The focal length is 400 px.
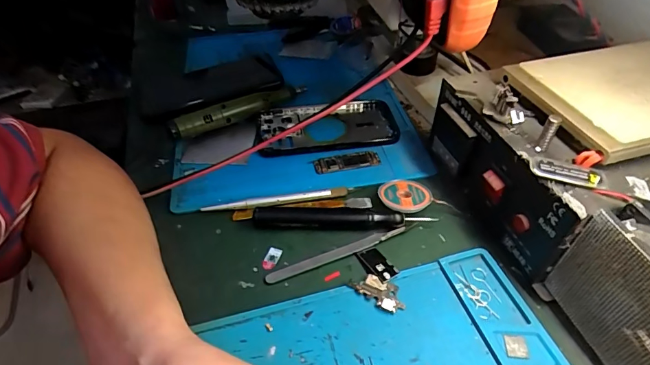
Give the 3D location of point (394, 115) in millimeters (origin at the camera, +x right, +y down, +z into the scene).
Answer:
(74, -71, 426)

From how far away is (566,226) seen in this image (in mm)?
243

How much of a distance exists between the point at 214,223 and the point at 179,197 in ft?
0.141

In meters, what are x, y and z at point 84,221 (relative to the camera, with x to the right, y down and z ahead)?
(-0.164, 0.027, 0.273)

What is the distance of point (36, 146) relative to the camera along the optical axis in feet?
0.940

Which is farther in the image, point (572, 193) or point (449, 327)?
point (449, 327)

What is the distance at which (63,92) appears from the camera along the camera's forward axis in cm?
87.3

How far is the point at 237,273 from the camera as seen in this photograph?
304 mm

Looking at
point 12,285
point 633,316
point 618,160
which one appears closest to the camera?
point 633,316

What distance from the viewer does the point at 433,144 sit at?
363 millimetres

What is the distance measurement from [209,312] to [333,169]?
171 mm

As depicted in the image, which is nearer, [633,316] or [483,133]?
[633,316]

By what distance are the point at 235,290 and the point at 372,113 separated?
0.252 metres

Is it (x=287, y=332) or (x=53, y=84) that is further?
(x=53, y=84)

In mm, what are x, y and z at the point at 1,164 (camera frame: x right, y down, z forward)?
(-214, -12, 265)

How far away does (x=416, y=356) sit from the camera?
0.845 feet

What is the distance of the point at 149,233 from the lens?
0.288m

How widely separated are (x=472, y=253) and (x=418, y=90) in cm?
21.4

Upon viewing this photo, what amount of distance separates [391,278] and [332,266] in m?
0.047

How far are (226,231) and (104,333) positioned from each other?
130 millimetres

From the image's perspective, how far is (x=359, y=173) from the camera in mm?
378

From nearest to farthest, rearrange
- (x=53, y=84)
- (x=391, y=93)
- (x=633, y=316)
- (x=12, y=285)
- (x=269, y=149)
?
(x=633, y=316), (x=269, y=149), (x=391, y=93), (x=53, y=84), (x=12, y=285)

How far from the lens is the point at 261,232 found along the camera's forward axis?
1.086 feet
